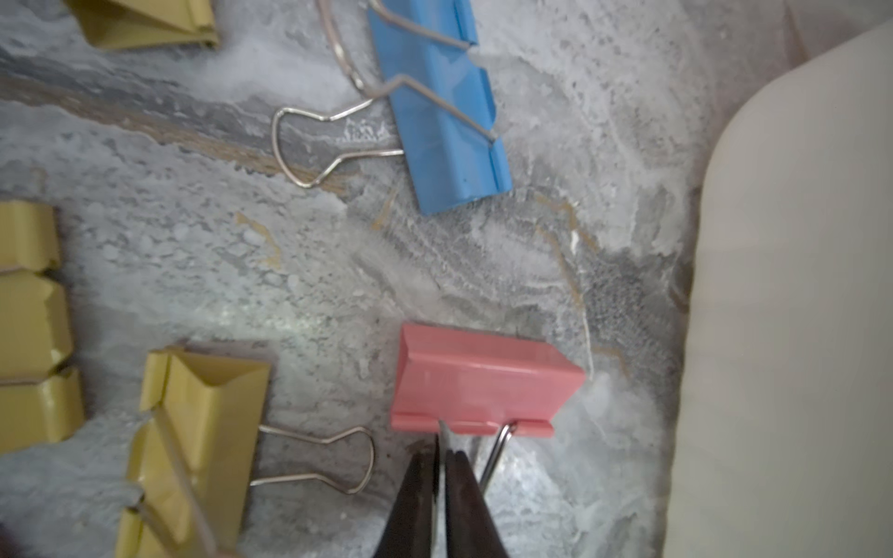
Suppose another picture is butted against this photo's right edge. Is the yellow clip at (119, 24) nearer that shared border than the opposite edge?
No

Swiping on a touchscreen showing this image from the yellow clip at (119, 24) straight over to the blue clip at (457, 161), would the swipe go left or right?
Right

